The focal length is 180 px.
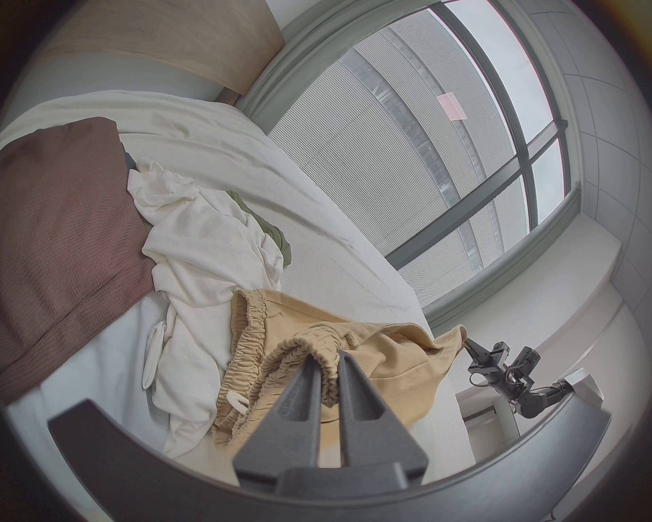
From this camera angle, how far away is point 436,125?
2.858ft

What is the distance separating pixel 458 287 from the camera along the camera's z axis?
1535 millimetres

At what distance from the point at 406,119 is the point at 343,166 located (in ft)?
1.737

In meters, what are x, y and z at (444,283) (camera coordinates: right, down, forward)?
(1.195, 0.218, 1.550)

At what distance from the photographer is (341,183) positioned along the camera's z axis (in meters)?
1.104

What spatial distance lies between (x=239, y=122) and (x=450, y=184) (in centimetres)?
144.1

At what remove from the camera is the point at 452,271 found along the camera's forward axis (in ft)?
4.815

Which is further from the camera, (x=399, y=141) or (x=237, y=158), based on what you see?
(x=399, y=141)

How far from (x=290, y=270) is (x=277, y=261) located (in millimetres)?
76

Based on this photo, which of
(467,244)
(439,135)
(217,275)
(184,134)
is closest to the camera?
(217,275)

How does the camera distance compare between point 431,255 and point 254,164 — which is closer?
point 254,164

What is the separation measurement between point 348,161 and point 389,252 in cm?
80.6

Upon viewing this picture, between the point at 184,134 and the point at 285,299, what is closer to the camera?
the point at 285,299

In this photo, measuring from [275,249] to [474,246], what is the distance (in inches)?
70.60

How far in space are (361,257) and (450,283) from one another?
4.596 feet

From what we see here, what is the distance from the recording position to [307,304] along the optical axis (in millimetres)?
250

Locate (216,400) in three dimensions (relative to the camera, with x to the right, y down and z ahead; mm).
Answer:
(-87, 111, 103)

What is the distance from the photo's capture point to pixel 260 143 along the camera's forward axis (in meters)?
0.657

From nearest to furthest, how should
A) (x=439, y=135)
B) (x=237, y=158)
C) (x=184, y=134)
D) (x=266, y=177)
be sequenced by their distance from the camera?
(x=184, y=134) < (x=237, y=158) < (x=266, y=177) < (x=439, y=135)

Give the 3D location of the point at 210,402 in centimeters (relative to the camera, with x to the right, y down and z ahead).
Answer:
(-9.0, 11.1, 9.9)

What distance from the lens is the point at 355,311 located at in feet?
1.413

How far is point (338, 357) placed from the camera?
7.4 cm

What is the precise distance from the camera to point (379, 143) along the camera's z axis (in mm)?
967
